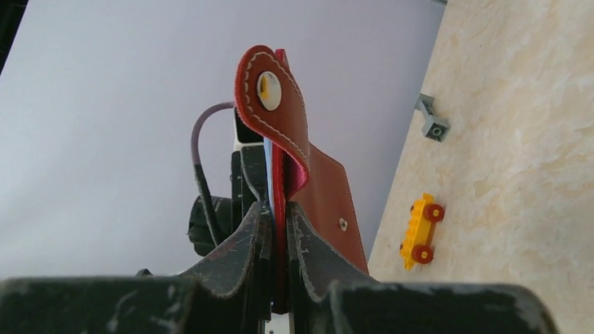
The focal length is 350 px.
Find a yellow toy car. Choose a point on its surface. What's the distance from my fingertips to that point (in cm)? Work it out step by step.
Where the fingertips would meet: pixel (279, 208), depth ~ 14.9 cm
Yellow toy car: pixel (416, 252), depth ~ 51.6 cm
Forward = object depth - fingertip depth = 51.6 - 14.9 = 36.7 cm
Right of the fingertips ~ 19.2 cm
Down from the fingertips ~ 11.6 cm
Distance = sqrt(forward**2 + right**2 + down**2) = sqrt(36.7**2 + 19.2**2 + 11.6**2) = 43.0 cm
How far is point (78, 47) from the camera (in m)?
0.81
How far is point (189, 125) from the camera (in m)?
0.81
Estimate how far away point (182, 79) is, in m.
0.81
